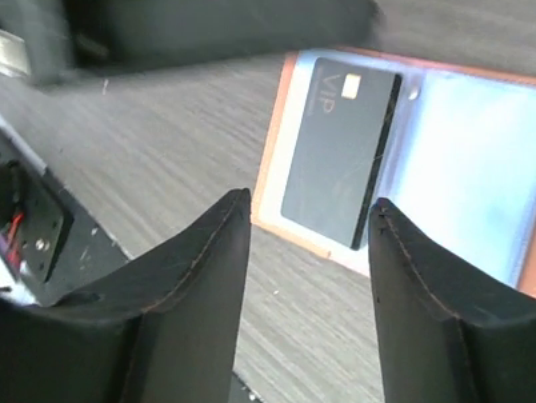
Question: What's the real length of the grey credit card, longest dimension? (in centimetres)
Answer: 8.4

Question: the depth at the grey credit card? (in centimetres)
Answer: 25.5

